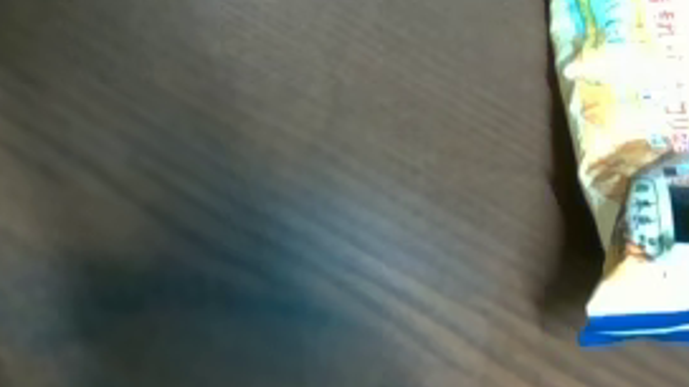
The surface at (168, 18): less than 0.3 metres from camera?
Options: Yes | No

Yes

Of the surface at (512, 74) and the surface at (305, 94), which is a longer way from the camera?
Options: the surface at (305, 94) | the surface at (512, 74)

the surface at (512, 74)

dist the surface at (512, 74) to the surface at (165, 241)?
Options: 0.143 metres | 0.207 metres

0.143 metres

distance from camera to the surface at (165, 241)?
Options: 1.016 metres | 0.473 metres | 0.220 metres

0.220 metres

